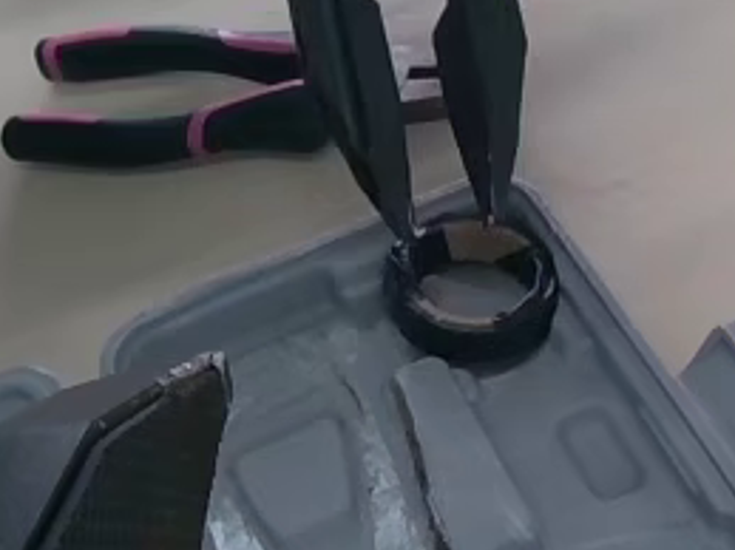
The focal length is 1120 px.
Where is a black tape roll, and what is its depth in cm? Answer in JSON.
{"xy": [503, 338], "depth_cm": 27.5}
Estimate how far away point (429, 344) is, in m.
0.281
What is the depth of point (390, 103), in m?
0.243
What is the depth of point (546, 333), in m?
0.281
